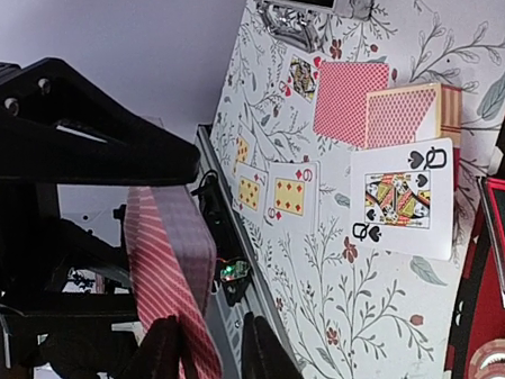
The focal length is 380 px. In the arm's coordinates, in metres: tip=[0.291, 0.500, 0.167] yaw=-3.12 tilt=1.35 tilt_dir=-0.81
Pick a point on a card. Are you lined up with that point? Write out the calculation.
Card: pixel (174, 300)
Going straight down, the gripper lands at: (209, 332)
Gap right in the picture ≈ -0.001 m
Gap up in the picture ≈ 0.009 m
Picture right, in the arm's axes = (cos(yaw), sin(yaw)) = (cos(-3.12), sin(-3.12)) = (-1.000, -0.022)
Picture up, in the arm's axes = (-sin(yaw), cos(yaw)) = (0.022, -1.000)
Move = gap right × picture right + gap up × picture up = -0.001 × (-1.000, -0.022) + 0.009 × (0.022, -1.000) = (0.001, -0.009) m
New position = tip + move = (0.291, 0.500) + (0.001, -0.009) = (0.292, 0.491) m
Length of the move = √(0.001² + (-0.009)²) = 0.009 m
Lined up (within 0.02 m)? 0.009 < 0.02, so yes
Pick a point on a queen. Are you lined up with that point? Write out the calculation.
Queen: pixel (402, 199)
Going straight down, the gripper lands at: (209, 332)
Gap right in the picture ≈ -0.055 m, ignoring height (the point only appears right of the landing spot because of the viewpoint)
Gap up in the picture ≈ 0.050 m
Picture right, in the arm's axes = (cos(yaw), sin(yaw)) = (cos(-3.12), sin(-3.12)) = (-1.000, -0.022)
Picture up, in the arm's axes = (-sin(yaw), cos(yaw)) = (0.022, -1.000)
Move = gap right × picture right + gap up × picture up = -0.055 × (-1.000, -0.022) + 0.050 × (0.022, -1.000) = (0.056, -0.049) m
New position = tip + move = (0.291, 0.500) + (0.056, -0.049) = (0.347, 0.451) m
Length of the move = √(0.056² + (-0.049)²) = 0.074 m
Lined up (within 0.02 m)? 0.074 ≥ 0.02, so no
